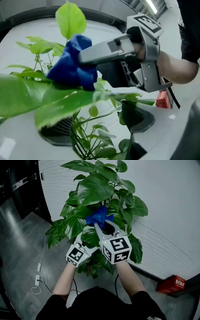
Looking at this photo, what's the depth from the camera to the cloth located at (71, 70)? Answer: Depth: 11.2 cm.
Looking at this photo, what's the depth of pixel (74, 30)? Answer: Depth: 16.7 cm.
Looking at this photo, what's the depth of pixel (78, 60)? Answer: Depth: 11.5 cm.
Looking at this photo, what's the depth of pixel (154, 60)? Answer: Depth: 9.5 cm.
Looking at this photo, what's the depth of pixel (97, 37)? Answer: Depth: 106.5 cm.
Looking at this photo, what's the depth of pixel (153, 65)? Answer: Depth: 9.9 cm.
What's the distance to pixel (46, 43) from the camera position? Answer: Maybe 15.0 cm.
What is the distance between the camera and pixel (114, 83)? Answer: The camera is 15.0 cm from pixel (114, 83).
